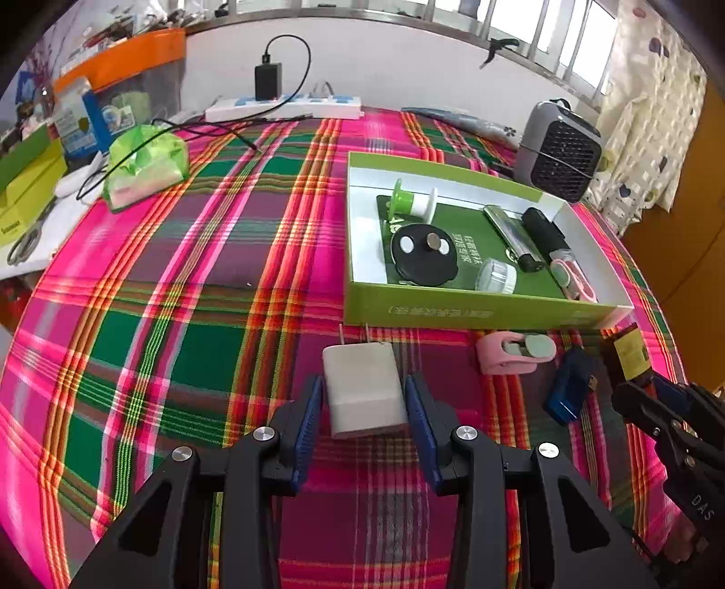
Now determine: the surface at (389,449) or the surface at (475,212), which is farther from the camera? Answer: surface at (475,212)
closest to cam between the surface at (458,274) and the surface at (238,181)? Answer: surface at (458,274)
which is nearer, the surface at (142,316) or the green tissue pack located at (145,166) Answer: surface at (142,316)
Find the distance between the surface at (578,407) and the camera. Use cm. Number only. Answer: 11.9
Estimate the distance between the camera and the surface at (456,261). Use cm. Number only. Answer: 17.0
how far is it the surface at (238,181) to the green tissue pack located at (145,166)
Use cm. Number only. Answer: 9.8
